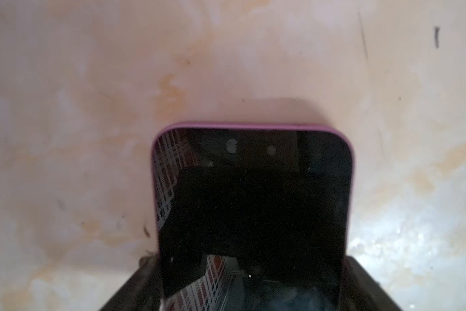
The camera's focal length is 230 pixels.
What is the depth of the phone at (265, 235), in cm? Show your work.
Real size ~ 6.8 cm
Endpoints: (158, 235), (346, 235)
Size in pixels = 346 - 158 = 188 px
Depth = focal length * real size / size in pixels = 230 * 6.8 / 188 = 8.3 cm
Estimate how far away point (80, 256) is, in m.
0.097
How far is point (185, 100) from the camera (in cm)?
8.4
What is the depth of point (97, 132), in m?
0.086
